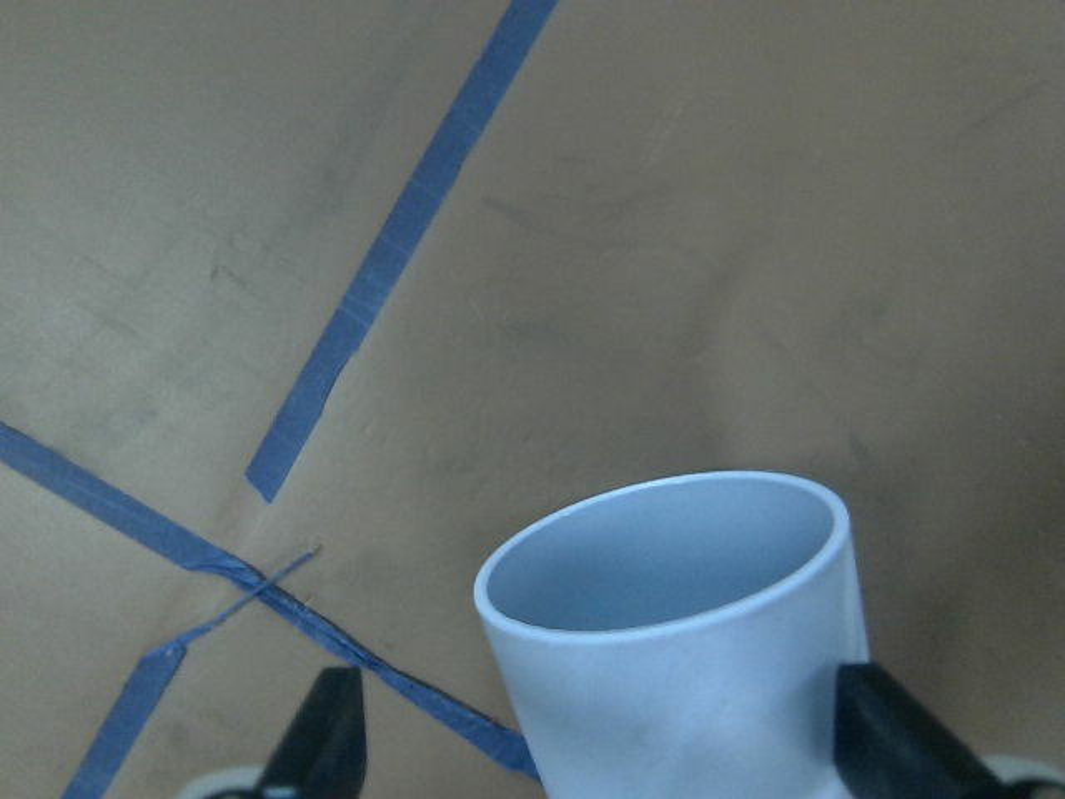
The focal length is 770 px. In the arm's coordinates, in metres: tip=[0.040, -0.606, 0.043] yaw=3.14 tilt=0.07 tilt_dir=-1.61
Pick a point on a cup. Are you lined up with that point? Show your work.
Cup: at (683, 586)
Where the gripper would land: (593, 680)
Gap right in the image ≈ 0.026 m
Gap up in the image ≈ 0.009 m
Image right, in the arm's axes = (cos(yaw), sin(yaw)) = (cos(3.14), sin(3.14)) = (-1.000, 0.002)
Image up, in the arm's axes = (-sin(yaw), cos(yaw)) = (-0.002, -1.000)
Move = gap right × image right + gap up × image up = 0.026 × (-1.000, 0.002) + 0.009 × (-0.002, -1.000) = (-0.026, -0.009) m
Target = tip + move = (0.040, -0.606) + (-0.026, -0.009) = (0.014, -0.615) m
Distance to move = √((-0.026)² + (-0.009)²) = 0.028 m
Lined up (within 0.02 m)? 0.028 ≥ 0.02, so no
